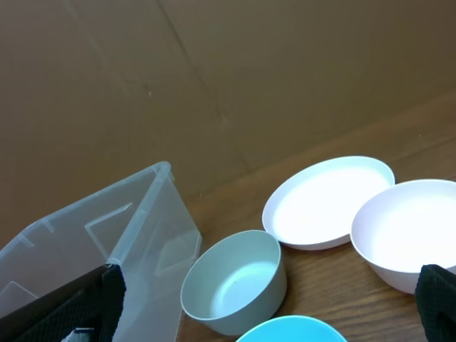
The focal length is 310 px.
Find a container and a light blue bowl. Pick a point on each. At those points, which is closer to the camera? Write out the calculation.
Container: at (109, 236), depth: about 49.9 cm
Light blue bowl: at (289, 328), depth: about 24.4 cm
Comparison: 24.4 < 49.9
Closer: light blue bowl
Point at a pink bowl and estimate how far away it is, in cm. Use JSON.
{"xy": [424, 224], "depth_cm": 31.5}
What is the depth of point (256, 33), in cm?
53.6
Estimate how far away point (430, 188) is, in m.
0.310
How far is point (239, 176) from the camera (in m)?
0.652
